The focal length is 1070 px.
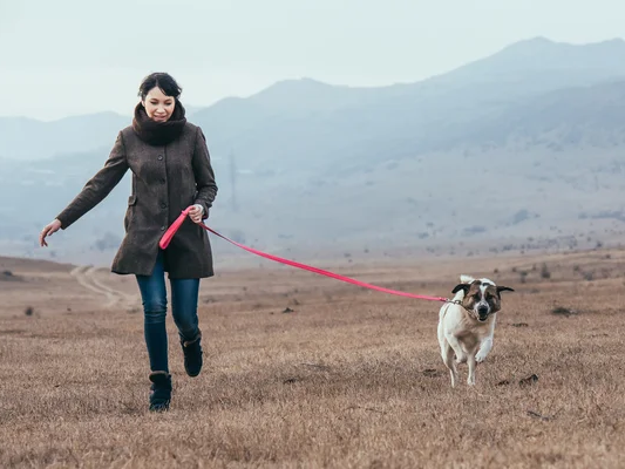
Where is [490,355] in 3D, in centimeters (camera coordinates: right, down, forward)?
(211, 144, 1269)

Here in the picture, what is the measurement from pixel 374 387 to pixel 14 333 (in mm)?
15221

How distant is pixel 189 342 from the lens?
904 cm

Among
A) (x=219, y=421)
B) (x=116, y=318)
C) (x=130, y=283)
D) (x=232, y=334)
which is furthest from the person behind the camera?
(x=130, y=283)

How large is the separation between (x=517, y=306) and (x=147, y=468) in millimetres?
18700

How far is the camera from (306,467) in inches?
225

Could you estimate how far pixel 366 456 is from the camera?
229 inches

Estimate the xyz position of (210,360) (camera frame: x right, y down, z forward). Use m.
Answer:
(-1.39, 1.72, 14.59)

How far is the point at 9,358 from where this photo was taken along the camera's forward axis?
15.7 meters

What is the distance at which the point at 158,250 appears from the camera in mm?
8511

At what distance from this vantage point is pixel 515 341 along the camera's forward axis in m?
14.5

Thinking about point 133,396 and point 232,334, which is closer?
point 133,396

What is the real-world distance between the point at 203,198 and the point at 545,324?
10.7 m

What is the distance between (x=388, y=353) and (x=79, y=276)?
65961 mm

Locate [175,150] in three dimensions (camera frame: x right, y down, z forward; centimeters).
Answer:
(-111, -68, 863)

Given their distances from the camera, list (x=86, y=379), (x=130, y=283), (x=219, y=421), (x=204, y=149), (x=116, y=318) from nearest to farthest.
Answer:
(x=219, y=421) → (x=204, y=149) → (x=86, y=379) → (x=116, y=318) → (x=130, y=283)

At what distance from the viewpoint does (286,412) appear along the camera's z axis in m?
7.97

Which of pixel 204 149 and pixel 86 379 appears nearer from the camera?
pixel 204 149

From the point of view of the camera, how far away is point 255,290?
64093 mm

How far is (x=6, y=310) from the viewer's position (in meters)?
44.2

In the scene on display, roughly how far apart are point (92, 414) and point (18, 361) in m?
6.80

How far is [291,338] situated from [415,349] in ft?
14.3

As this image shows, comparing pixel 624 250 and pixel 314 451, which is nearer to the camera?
pixel 314 451
